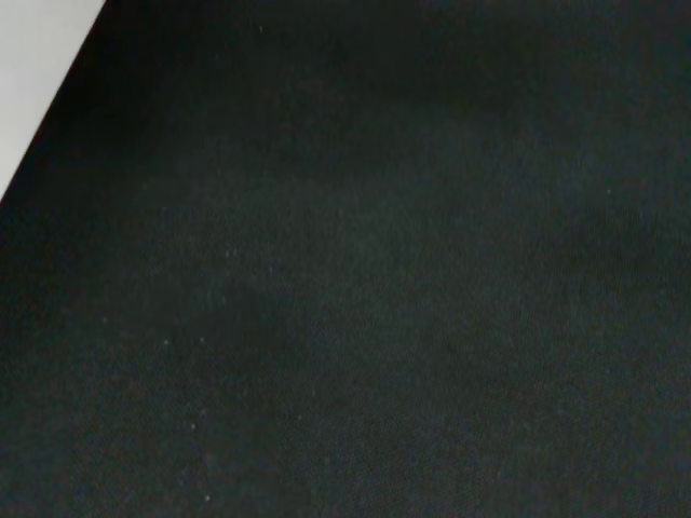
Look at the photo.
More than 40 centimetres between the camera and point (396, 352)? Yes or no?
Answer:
no
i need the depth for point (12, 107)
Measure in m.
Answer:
0.145 metres
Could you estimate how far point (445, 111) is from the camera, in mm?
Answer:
191 millimetres
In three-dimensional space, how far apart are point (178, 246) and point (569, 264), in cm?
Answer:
10.3 centimetres
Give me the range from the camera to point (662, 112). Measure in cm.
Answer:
20.2 centimetres
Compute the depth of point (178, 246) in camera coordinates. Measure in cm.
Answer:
16.5 centimetres
